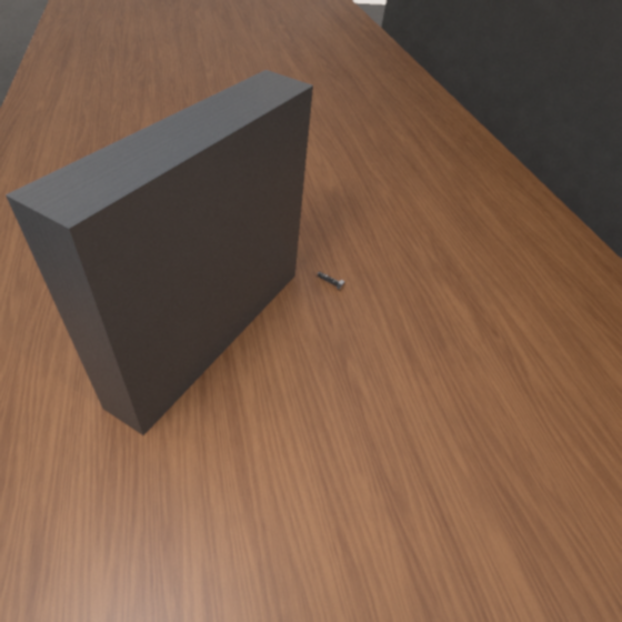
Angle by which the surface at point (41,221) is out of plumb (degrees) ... 1
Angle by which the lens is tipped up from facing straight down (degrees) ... 43
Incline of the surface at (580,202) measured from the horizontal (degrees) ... 90
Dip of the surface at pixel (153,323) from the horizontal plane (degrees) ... 90
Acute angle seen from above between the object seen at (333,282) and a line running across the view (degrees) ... 34
